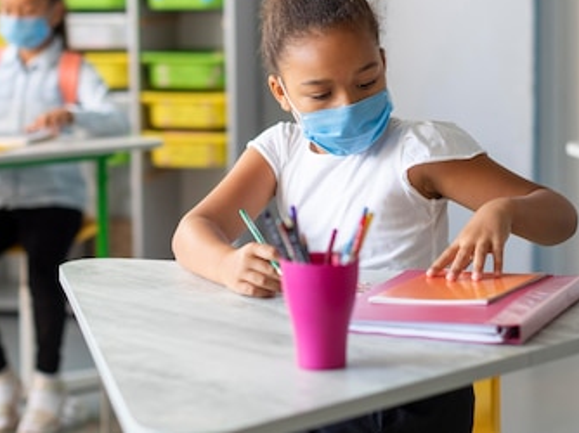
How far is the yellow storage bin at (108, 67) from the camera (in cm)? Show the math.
Endpoints: (84, 57), (128, 57)
True span ≈ 13.8 cm
Span in the image = 128 − 84 = 44 px
Focal length ≈ 1450 px
Distance from the camera = focal length × true span ÷ span in the image = 1450 × 13.8 ÷ 44 = 454.8 cm
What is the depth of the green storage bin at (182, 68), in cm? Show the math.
Endpoints: (145, 70), (224, 70)
True span ≈ 24.6 cm
Span in the image = 224 − 145 = 79 px
Distance from the camera = focal length × true span ÷ span in the image = 1450 × 24.6 ÷ 79 = 451.5 cm
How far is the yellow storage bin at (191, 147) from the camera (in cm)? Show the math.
Endpoints: (150, 150), (227, 151)
True span ≈ 24.2 cm
Span in the image = √((227 − 150)² + (151 − 150)²) = 77 px
Distance from the camera = focal length × true span ÷ span in the image = 1450 × 24.2 ÷ 77 = 455.7 cm
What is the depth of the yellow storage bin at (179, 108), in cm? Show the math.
Endpoints: (144, 110), (226, 111)
True span ≈ 25.8 cm
Span in the image = √((226 − 144)² + (111 − 110)²) = 82 px
Distance from the camera = focal length × true span ÷ span in the image = 1450 × 25.8 ÷ 82 = 456.2 cm
